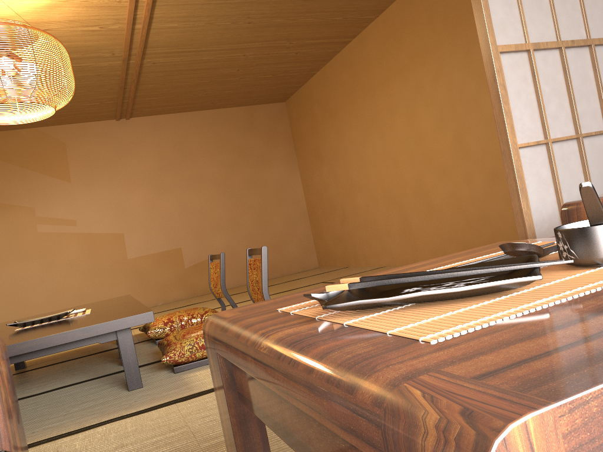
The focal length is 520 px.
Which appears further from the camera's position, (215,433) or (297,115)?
(297,115)

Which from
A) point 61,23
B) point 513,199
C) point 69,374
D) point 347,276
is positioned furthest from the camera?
point 347,276

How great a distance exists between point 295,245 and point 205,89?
255 centimetres

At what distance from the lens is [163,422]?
75.0 inches

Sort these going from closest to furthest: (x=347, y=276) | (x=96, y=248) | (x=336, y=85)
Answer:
(x=347, y=276)
(x=336, y=85)
(x=96, y=248)

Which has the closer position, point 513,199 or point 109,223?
point 513,199

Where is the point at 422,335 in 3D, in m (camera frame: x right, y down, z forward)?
(0.08, 0.06, 0.34)

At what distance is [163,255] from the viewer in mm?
6935

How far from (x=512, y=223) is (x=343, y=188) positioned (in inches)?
109

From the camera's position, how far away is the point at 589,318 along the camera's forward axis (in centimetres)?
31

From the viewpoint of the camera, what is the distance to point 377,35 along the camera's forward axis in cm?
520

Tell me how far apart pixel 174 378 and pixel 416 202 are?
3287 millimetres

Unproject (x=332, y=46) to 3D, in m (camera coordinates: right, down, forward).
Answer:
(0.34, -2.08, 5.73)

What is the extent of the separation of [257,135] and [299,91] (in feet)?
2.87

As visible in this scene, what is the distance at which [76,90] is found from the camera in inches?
216

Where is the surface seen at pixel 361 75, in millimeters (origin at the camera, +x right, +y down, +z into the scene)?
(644, -1735, 5630)

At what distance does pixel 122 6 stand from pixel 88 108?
254 cm

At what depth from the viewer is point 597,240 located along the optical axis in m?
0.44

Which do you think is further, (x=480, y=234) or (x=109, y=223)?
(x=109, y=223)

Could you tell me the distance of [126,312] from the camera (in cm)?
263

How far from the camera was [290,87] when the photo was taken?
22.9ft

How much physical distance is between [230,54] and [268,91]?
165 centimetres

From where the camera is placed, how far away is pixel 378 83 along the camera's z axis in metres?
5.34
